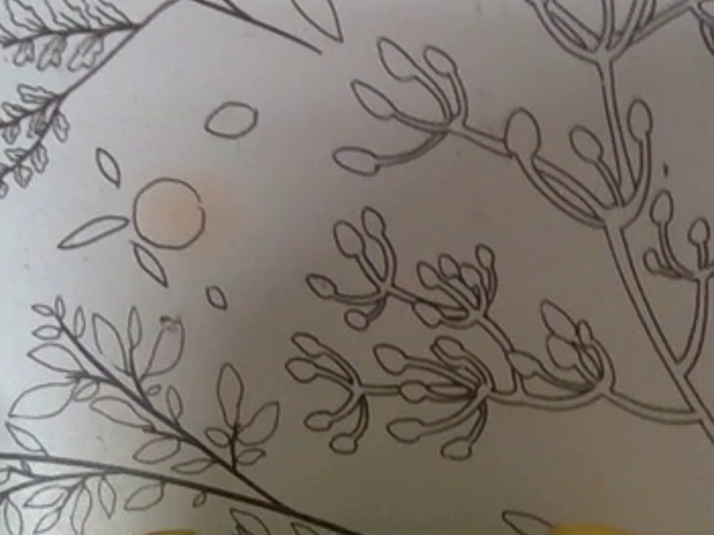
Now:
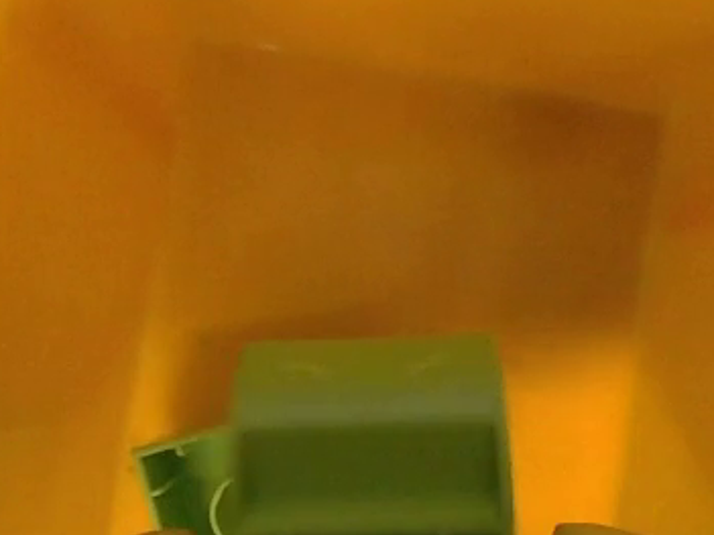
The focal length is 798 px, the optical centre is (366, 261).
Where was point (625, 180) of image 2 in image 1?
out of view
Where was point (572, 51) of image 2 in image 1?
out of view
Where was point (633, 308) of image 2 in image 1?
out of view
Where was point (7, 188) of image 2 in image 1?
out of view
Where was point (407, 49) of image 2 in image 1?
out of view
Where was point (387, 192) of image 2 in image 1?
out of view
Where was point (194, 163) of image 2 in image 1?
out of view
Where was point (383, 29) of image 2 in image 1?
out of view
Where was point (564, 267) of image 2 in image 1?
out of view
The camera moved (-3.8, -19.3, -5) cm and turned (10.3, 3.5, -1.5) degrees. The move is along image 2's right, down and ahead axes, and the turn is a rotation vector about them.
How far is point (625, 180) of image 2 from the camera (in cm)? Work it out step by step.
In image 1: out of view, so can't triangulate
Depth by eye ~ 16.1 cm
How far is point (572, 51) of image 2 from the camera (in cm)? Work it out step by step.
In image 1: out of view, so can't triangulate
Depth by eye ~ 13.6 cm
